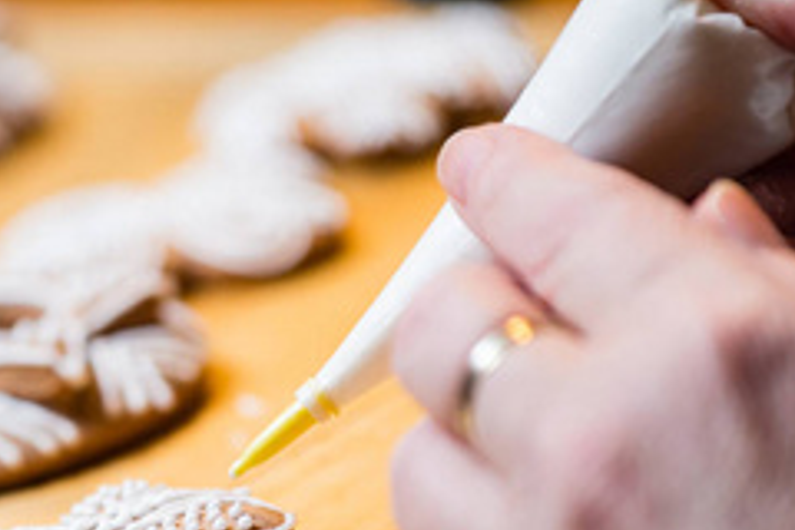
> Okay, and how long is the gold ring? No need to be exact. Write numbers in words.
nineteen millimetres
